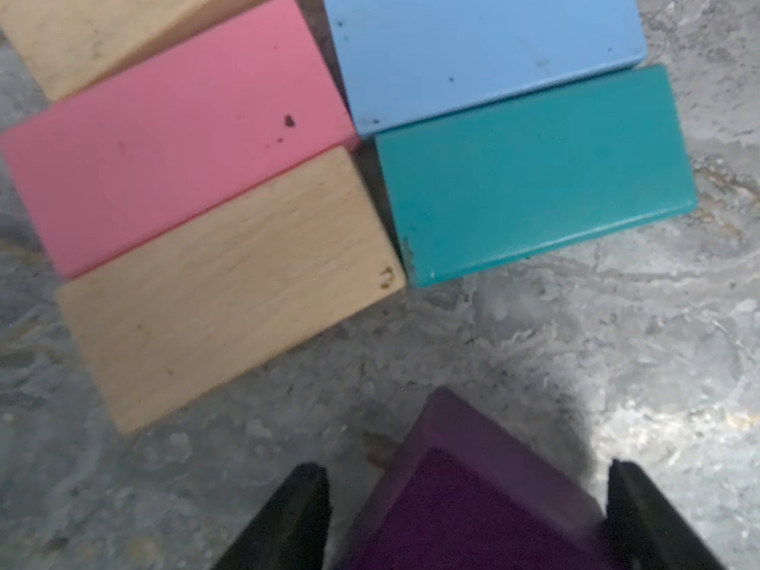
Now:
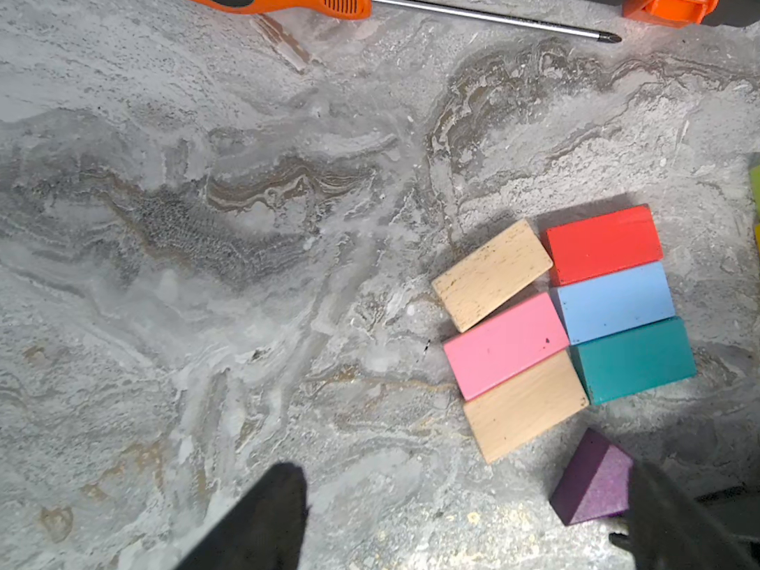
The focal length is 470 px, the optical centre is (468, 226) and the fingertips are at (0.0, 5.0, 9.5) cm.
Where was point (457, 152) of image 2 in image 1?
out of view
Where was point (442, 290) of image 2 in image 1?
out of view
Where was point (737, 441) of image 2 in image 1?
out of view
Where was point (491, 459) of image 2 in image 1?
[129, 427]
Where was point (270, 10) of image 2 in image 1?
out of view
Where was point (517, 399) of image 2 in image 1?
[204, 274]
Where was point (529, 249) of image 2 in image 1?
out of view
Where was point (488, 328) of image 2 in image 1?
[126, 90]
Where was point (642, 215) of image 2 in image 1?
out of view
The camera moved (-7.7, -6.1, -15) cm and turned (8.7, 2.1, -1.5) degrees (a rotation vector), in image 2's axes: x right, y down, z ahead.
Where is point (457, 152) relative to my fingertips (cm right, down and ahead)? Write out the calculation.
In image 1: out of view, so can't triangulate
Depth by eye ~ 26.6 cm
Right of the camera ~ -0.7 cm
Down from the camera ~ -3.9 cm
Offset = (right, down, depth) - fingertips = (-0.7, -3.9, 26.6) - (0.0, 5.0, 9.5) = (-0.7, -8.9, 17.1) cm
Would closing now pinch that exact spot? no
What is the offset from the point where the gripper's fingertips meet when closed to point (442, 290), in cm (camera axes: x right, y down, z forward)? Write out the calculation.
In image 1: out of view, so can't triangulate
Depth by eye ~ 23.9 cm
Right of the camera ~ -1.3 cm
Down from the camera ~ 3.1 cm
Offset = (right, down, depth) - fingertips = (-1.3, 3.1, 23.9) - (0.0, 5.0, 9.5) = (-1.3, -1.9, 14.4) cm
Would closing now pinch that exact spot? no
